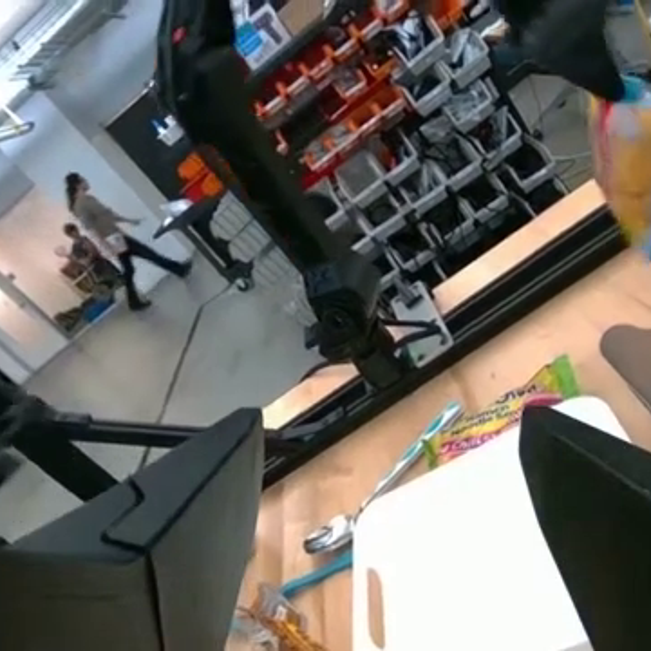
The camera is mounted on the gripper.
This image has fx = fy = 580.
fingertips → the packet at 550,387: 408 mm
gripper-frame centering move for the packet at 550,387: 168 mm to the right; 158 mm down
